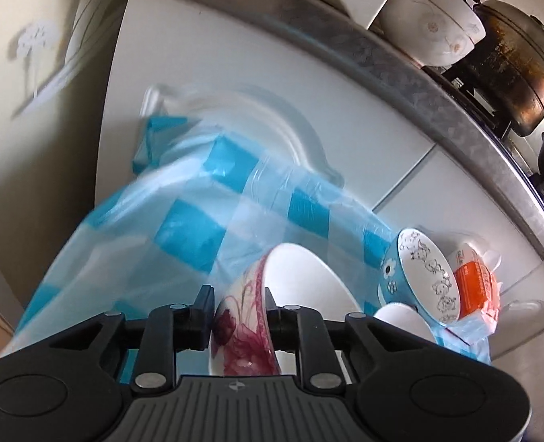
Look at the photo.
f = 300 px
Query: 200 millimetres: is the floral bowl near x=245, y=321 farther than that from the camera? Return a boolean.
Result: false
